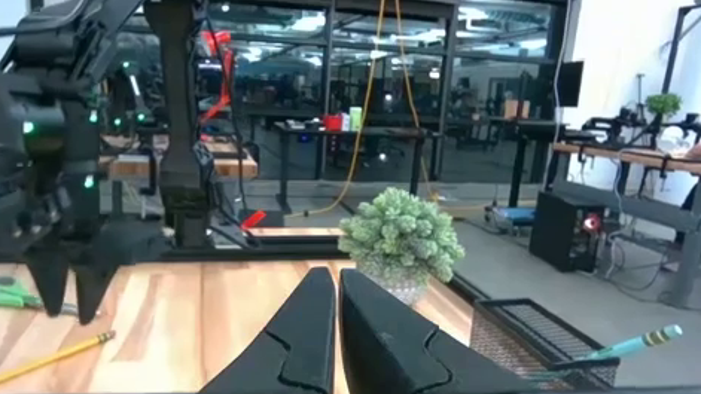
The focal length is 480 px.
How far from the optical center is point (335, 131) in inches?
176.94

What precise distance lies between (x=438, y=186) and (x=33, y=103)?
4.97 m

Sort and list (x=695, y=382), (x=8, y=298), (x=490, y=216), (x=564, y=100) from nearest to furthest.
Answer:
1. (x=8, y=298)
2. (x=695, y=382)
3. (x=564, y=100)
4. (x=490, y=216)

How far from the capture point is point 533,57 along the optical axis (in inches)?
206.61

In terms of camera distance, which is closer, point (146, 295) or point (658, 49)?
point (146, 295)

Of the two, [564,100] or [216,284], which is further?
[564,100]

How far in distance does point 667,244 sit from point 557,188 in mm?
737

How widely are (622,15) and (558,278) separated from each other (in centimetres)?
281.0

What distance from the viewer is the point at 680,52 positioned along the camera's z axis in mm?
4286

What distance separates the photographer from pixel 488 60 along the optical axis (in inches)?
202.33

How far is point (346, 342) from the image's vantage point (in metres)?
0.10

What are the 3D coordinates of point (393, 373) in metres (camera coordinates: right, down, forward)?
(0.006, 0.026, 0.070)

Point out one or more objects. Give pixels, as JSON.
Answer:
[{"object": "teal pen", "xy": [613, 348]}]

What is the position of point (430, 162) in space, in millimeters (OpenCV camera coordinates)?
(817, -353, 5138)

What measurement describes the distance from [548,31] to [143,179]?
190.47 inches

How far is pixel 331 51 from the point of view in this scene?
185.92 inches

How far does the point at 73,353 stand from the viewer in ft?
1.45

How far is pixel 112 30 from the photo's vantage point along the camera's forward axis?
41.7cm
